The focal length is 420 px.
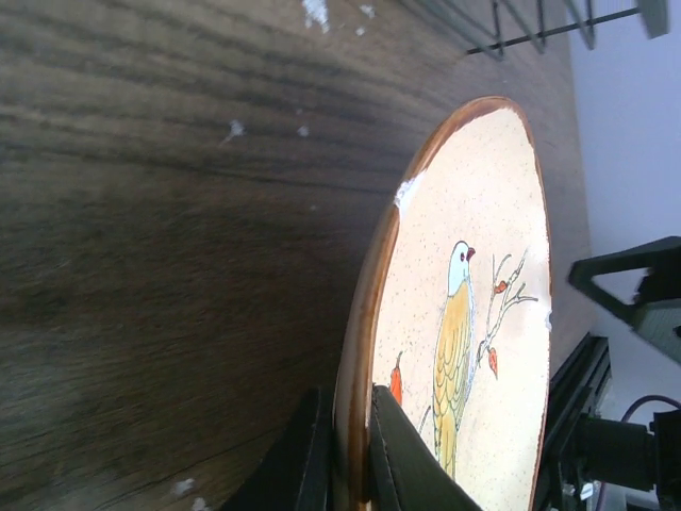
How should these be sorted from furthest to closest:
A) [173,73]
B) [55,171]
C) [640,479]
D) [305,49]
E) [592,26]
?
1. [640,479]
2. [592,26]
3. [305,49]
4. [173,73]
5. [55,171]

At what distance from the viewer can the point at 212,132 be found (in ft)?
0.43

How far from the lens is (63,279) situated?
9.7cm

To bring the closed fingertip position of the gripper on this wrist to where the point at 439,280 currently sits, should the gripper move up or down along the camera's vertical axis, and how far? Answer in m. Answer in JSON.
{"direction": "up", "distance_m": 0.028}

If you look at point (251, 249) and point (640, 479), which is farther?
point (640, 479)

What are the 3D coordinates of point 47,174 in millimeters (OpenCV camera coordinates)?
(-69, -20, 96)

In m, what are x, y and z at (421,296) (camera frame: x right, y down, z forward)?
(0.023, 0.011, 0.124)

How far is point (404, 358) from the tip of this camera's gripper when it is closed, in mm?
27

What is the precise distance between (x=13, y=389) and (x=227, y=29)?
0.12 meters

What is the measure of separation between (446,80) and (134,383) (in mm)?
256

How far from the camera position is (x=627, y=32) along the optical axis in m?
0.64

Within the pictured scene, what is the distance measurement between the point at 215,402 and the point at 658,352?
0.76 metres

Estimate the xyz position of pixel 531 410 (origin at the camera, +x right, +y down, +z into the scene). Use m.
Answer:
(0.096, 0.078, 0.214)

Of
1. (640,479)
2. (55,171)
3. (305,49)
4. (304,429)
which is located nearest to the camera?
(304,429)

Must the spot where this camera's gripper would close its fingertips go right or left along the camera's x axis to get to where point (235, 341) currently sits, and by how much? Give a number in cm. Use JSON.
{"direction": "left", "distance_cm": 3.5}

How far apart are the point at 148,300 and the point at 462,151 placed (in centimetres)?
10.3

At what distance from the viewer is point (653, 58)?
624 millimetres

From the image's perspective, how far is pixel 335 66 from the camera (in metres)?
0.18

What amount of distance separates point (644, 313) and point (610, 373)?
1.972 ft

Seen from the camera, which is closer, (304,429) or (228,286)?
(304,429)

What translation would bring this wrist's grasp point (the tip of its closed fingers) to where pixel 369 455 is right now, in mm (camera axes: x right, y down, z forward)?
(4, -2, -26)

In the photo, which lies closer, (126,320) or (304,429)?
(304,429)

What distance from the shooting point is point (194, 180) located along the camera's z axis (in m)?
0.12

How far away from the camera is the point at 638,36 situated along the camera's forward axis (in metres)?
0.63

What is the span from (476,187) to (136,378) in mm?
124

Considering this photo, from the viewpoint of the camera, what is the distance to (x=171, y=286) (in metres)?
0.12

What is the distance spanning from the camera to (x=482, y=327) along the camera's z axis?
174 mm
